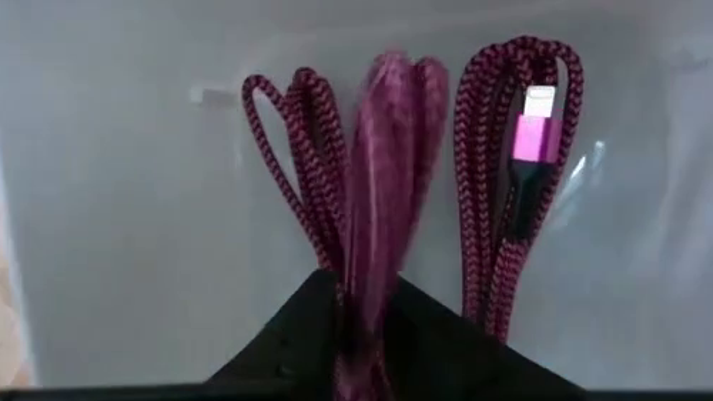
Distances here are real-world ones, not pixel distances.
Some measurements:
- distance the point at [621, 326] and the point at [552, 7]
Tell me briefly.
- Estimated: 89 millimeters.
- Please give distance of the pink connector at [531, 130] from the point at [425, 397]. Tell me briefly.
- approx 66 millimeters
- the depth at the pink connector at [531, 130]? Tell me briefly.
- Roughly 110 millimeters from the viewpoint.
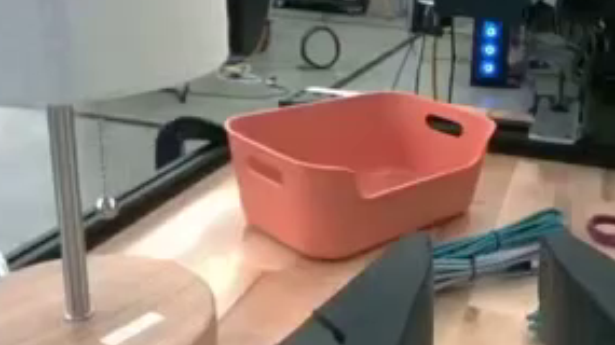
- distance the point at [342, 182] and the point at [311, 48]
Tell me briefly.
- Estimated: 3229 millimeters.
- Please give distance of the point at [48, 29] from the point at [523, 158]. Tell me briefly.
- approx 405 millimeters
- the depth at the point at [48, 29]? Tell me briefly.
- Roughly 264 millimeters from the viewpoint.
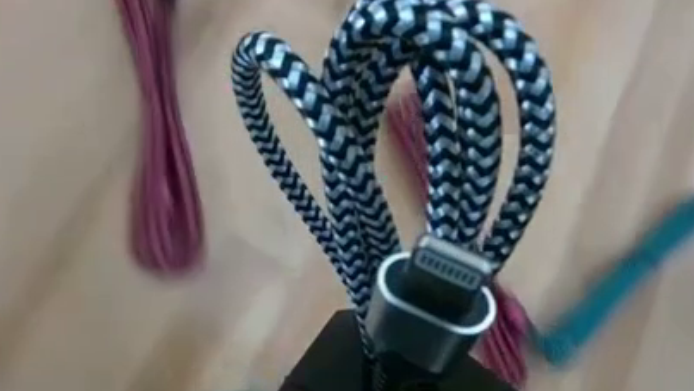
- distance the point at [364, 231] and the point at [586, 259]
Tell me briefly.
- Estimated: 290 millimeters.
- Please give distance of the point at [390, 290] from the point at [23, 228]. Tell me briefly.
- approx 213 millimeters
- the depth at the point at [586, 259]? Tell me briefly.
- Roughly 333 millimeters from the viewpoint.
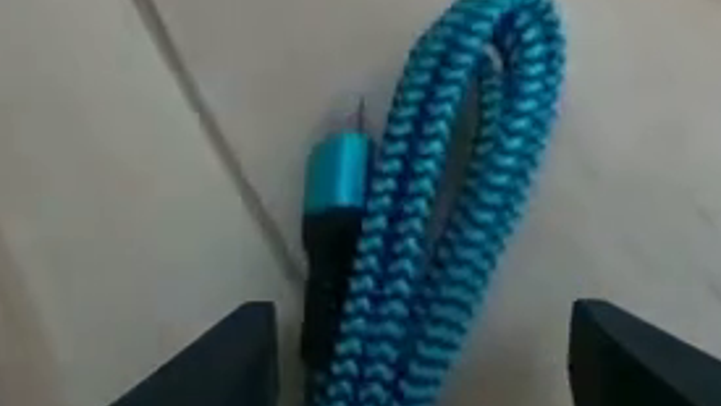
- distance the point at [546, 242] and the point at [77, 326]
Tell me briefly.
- Estimated: 65 millimeters.
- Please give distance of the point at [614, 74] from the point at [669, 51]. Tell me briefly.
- approx 9 millimeters
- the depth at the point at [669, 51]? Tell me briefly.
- Roughly 126 millimeters from the viewpoint.
